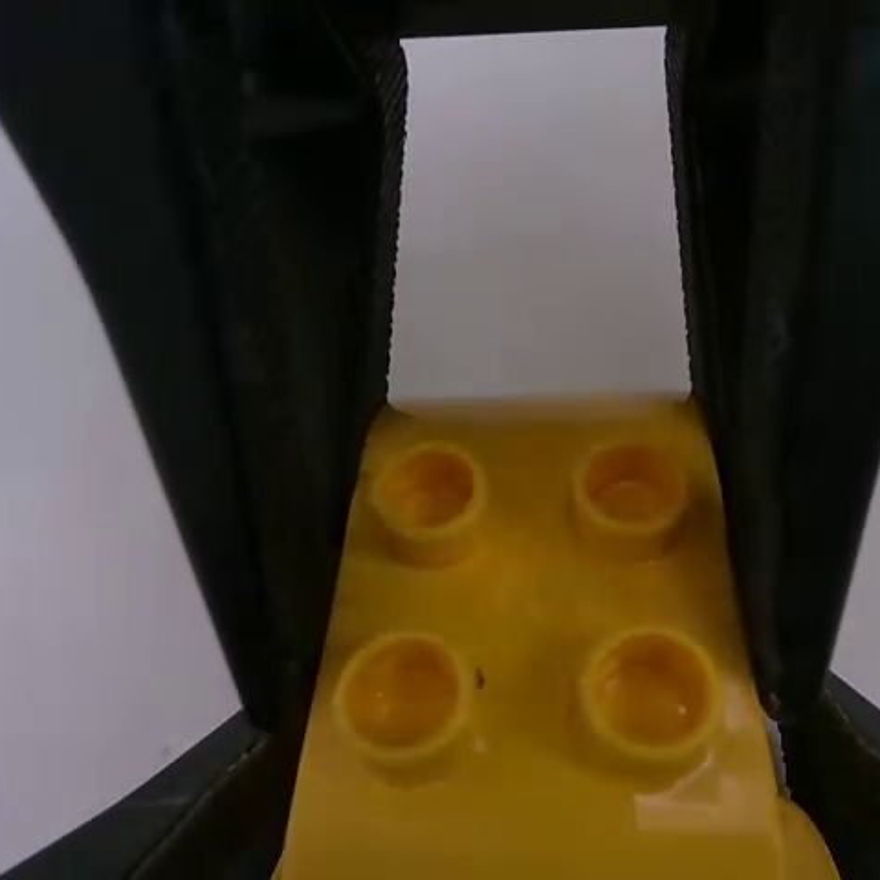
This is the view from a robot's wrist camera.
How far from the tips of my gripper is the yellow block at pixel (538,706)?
It's 1.7 inches.
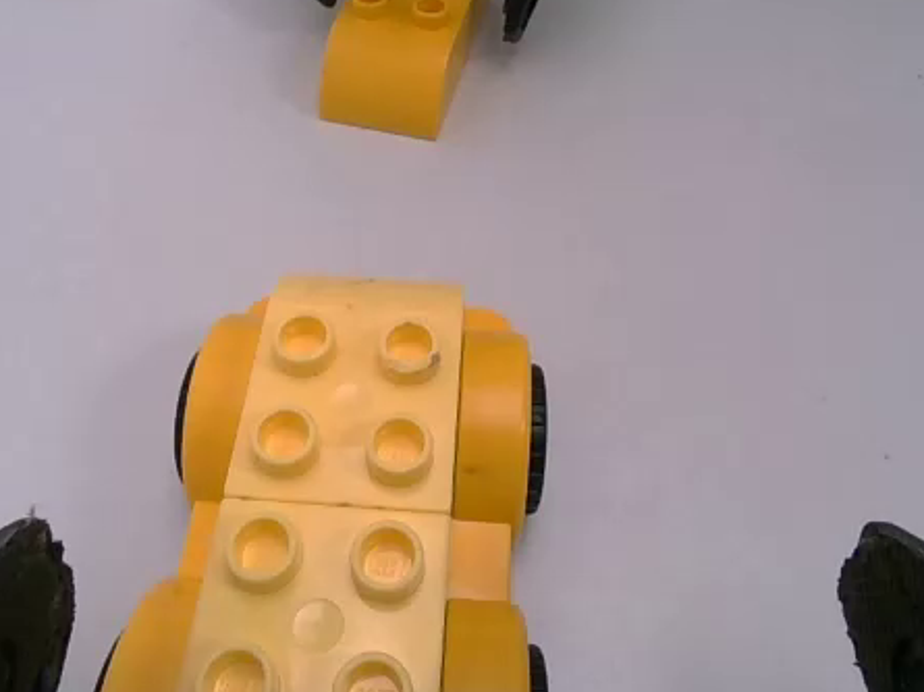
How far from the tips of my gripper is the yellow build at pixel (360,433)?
It's 1.2 inches.
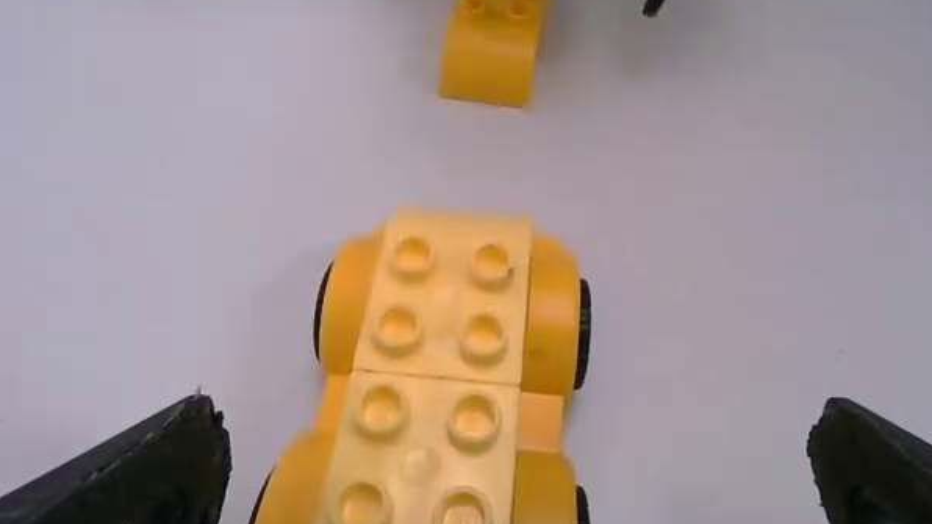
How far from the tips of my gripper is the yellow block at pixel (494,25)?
It's 5.7 inches.
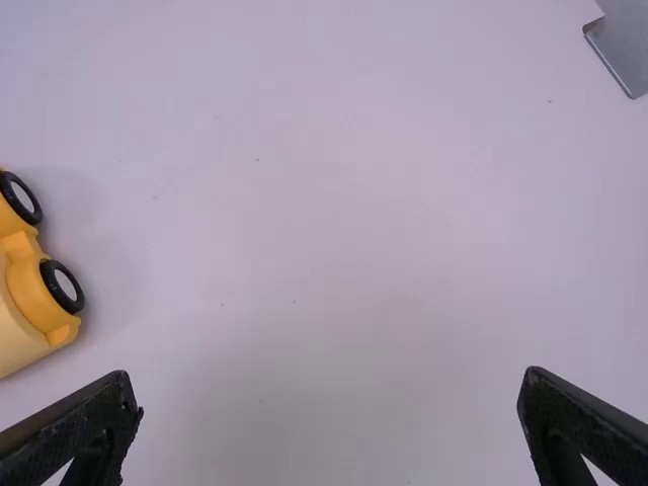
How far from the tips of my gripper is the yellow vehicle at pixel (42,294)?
It's 5.2 inches.
